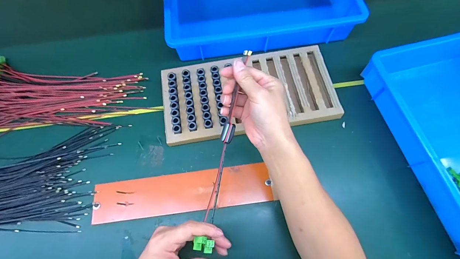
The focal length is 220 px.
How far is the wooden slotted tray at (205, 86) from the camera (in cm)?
49.2
